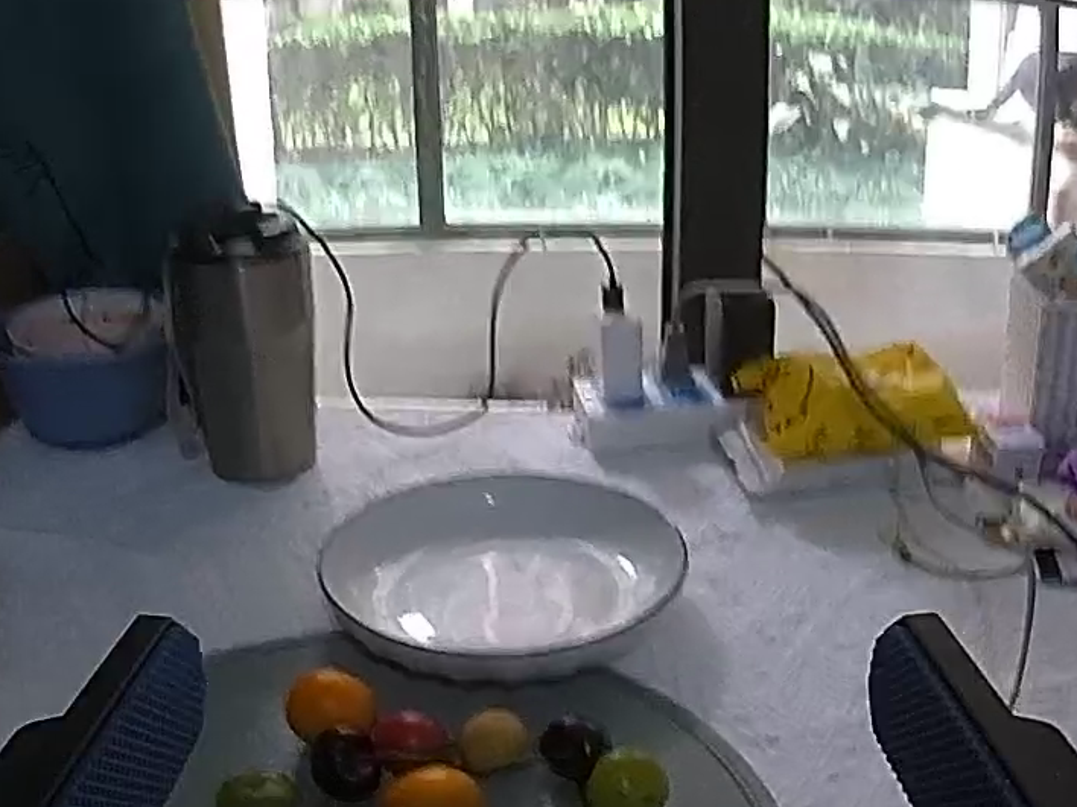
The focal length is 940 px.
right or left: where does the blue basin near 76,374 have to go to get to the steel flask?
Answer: right
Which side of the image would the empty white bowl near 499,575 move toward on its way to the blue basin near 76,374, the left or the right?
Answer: left
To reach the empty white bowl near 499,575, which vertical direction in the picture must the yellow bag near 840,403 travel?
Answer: down
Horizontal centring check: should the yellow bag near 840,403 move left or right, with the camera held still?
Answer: left
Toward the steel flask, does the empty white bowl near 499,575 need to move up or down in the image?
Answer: up
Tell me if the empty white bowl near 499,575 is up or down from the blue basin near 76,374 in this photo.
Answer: down
